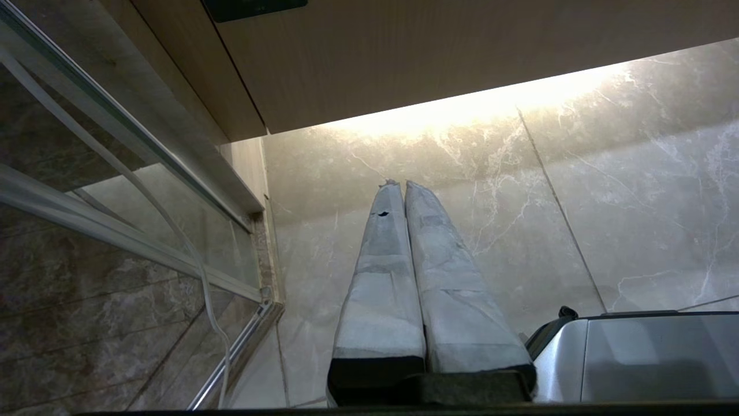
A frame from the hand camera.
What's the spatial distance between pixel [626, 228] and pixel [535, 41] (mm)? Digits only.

419

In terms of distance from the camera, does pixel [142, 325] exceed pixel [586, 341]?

yes

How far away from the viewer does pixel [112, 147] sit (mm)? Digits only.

317

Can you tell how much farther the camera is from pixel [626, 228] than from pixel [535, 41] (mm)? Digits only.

198

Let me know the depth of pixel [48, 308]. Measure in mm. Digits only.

639

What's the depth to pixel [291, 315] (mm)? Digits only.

649

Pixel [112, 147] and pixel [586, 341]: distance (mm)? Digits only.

508

